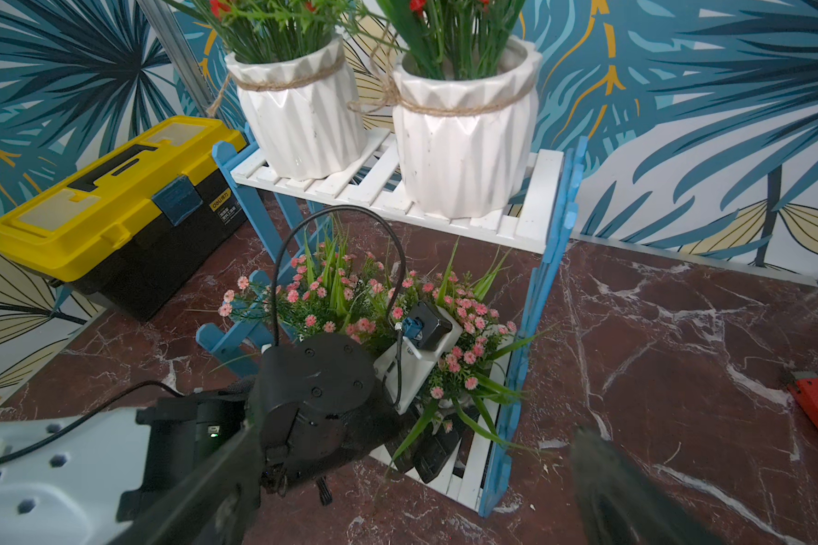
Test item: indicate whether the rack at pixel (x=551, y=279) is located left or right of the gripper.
right
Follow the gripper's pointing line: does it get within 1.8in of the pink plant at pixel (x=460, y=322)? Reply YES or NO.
NO
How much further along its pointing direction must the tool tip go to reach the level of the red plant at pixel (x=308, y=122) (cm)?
~18.1cm
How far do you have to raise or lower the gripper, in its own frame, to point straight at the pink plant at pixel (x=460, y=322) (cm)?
down 8.0cm
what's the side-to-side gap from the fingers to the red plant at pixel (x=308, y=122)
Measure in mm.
left 78mm
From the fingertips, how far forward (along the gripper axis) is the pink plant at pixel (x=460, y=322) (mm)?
~167mm
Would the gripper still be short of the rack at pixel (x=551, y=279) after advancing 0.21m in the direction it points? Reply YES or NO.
NO
